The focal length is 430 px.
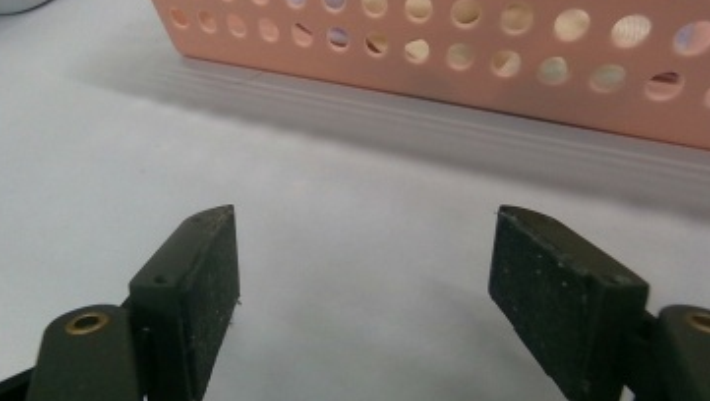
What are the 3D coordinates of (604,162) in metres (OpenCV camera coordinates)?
(0.080, -0.012, 0.141)

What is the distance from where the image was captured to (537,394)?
10.0 cm

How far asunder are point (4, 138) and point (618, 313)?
226 millimetres

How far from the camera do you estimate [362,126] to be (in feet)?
0.531

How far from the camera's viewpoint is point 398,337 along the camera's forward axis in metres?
0.111

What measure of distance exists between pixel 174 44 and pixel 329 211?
12.1 cm

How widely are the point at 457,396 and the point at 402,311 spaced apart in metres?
0.025

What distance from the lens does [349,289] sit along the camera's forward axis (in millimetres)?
121

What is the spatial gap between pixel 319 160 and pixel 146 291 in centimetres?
9.6

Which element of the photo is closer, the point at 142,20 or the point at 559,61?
the point at 559,61

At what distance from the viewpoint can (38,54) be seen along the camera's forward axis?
21.8 centimetres

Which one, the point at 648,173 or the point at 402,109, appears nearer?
the point at 648,173

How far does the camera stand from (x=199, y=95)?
0.183 meters

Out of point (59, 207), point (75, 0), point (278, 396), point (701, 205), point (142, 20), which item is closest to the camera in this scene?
point (278, 396)

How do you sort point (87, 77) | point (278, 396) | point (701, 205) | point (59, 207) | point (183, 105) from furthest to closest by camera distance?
point (87, 77)
point (183, 105)
point (59, 207)
point (701, 205)
point (278, 396)

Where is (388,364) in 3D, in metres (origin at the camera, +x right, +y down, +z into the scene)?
(0.008, 0.041, 0.107)

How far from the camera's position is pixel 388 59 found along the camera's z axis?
15.8 centimetres

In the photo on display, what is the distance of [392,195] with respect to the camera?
5.53 inches

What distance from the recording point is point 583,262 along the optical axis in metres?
0.070

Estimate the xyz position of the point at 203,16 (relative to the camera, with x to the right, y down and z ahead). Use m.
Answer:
(-0.062, -0.076, 0.174)

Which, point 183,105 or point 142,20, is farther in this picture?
point 142,20

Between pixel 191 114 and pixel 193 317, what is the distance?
0.426 feet

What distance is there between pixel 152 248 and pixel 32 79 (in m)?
0.140
